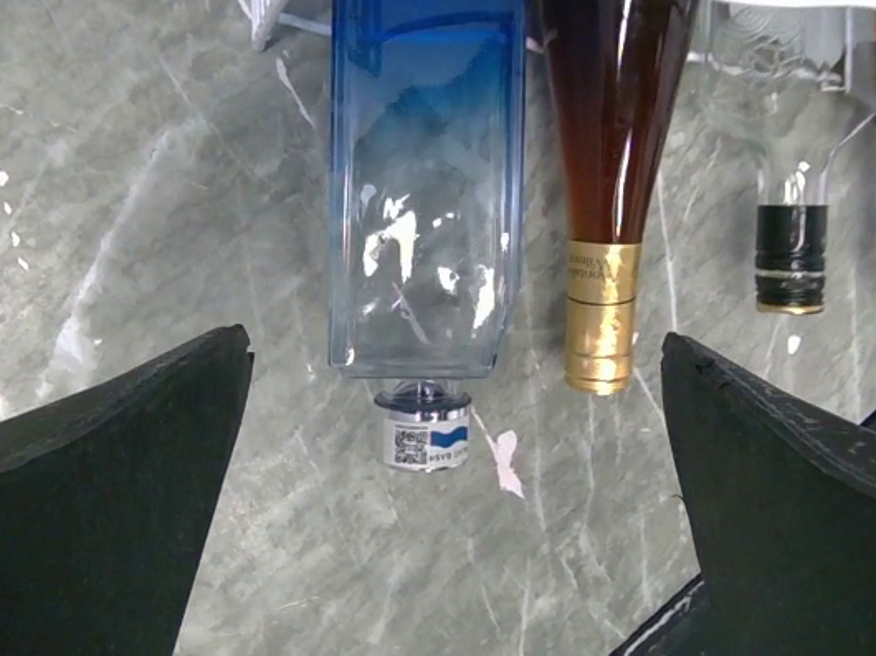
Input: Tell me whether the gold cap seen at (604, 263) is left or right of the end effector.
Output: right
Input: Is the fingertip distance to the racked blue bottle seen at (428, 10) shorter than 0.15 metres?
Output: yes
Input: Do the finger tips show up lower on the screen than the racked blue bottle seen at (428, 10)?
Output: yes
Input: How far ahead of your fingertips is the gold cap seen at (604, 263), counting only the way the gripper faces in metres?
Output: 0.099 metres
